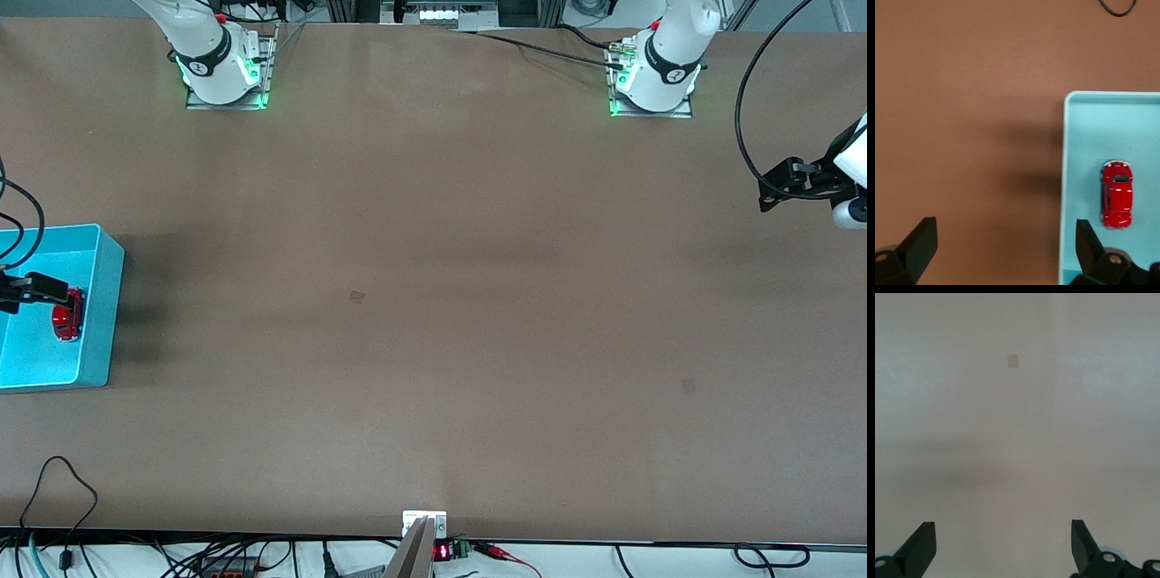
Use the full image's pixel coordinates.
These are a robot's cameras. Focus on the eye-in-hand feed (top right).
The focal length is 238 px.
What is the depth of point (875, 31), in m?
0.383
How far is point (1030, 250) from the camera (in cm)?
42.2
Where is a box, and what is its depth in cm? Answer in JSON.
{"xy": [1133, 95], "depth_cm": 28.8}
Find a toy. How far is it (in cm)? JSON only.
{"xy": [1116, 194], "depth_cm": 35.3}
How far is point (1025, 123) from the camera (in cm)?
38.8
